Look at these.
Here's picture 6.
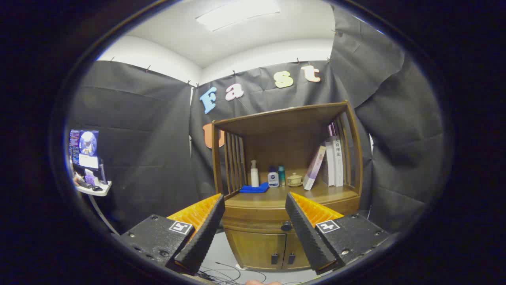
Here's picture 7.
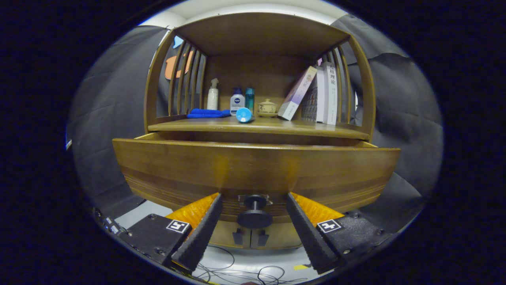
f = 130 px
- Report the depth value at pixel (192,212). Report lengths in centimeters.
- 8.9cm
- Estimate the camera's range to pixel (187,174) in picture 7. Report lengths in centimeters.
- 13.4cm
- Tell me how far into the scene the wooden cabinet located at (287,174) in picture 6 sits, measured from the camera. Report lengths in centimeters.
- 74.0cm
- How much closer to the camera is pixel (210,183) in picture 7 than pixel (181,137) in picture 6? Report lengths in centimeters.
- 99.1cm
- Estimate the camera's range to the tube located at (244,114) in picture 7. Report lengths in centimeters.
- 24.2cm
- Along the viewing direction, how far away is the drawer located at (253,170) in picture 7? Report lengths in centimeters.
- 13.2cm
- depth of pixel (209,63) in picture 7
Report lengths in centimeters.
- 47.4cm
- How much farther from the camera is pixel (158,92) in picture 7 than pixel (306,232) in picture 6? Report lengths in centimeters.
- 64.7cm
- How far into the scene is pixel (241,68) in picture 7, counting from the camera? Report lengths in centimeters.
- 49.0cm
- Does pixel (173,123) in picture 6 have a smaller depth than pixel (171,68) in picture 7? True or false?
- false
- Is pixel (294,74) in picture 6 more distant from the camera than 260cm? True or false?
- false
